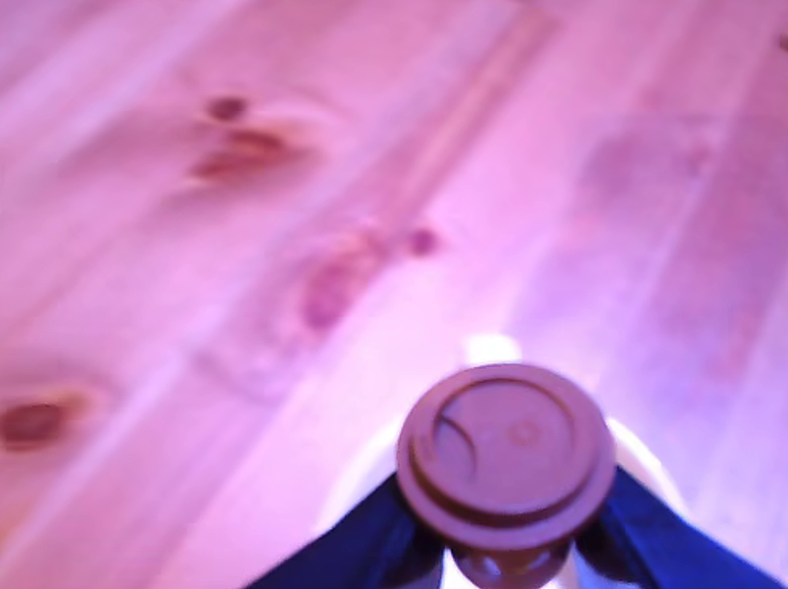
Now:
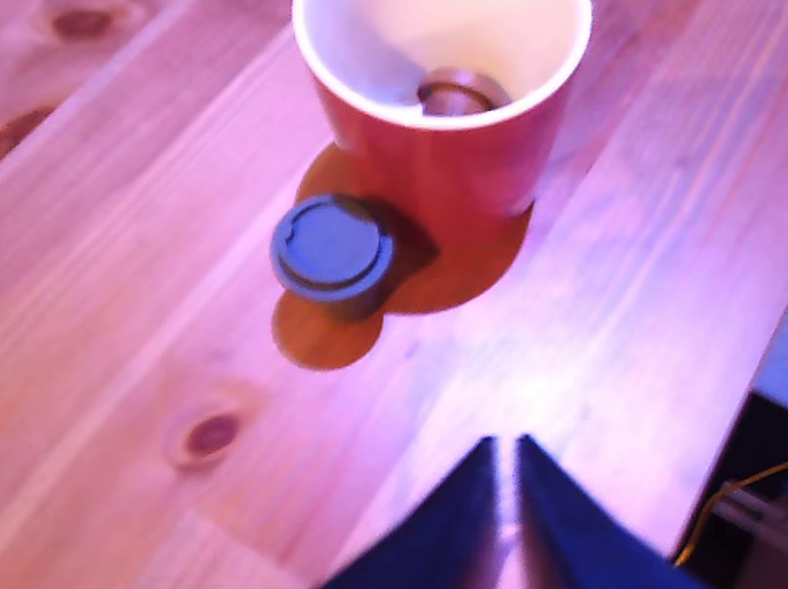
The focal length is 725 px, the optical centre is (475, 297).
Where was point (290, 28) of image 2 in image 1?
[286, 411]
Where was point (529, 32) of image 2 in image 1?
hidden
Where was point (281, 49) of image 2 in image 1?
[275, 442]
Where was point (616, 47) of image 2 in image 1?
[669, 413]
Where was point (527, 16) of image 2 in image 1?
hidden
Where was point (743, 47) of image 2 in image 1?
out of view
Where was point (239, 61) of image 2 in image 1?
[224, 466]
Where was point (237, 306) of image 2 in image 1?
out of view
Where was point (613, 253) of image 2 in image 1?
out of view
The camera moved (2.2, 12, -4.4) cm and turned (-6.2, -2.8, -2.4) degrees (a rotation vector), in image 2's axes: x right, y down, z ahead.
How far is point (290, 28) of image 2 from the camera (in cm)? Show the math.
Match in image 1: (286, 411)
Lens distortion: small
Without the rotation = (286, 411) rotated by (6.2, 2.8, 2.4) degrees = (322, 324)
Parallax in y = 324 − 28 = 296 px
Pixels from centre = 324 − 297 = 27 px
Depth = (focal length × move down − pixels from centre × move ahead) ÷ parallax = (725 × 12 − 27 × (-4.4)) ÷ 296 = (8700 − (-118.8)) ÷ 296 = 8818.8 ÷ 296 = 29.8 cm
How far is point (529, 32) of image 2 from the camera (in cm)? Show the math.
Match in image 1: hidden, so can't triangulate
Depth by eye ≈ 23.7 cm
